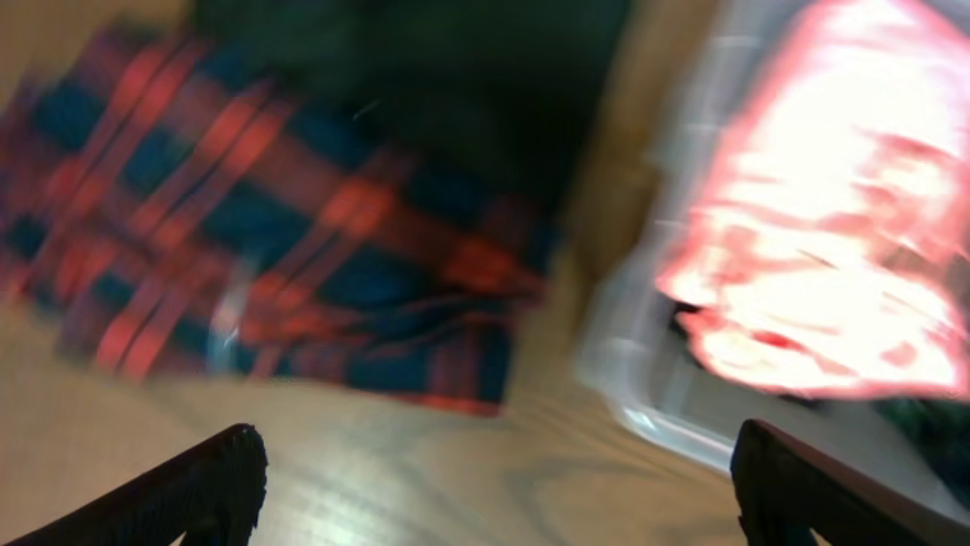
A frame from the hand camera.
Question: Quick check: fingertips to the plaid garment at <258, 243>, along the approach axis, how far? No need to be exact. Tell me briefly.
Answer: Close to 8 inches.

Question: Tell me which way, left or right, the TCP should go for the plaid garment at <258, 243>. Tell me briefly.
Answer: Left for the plaid garment at <258, 243>.

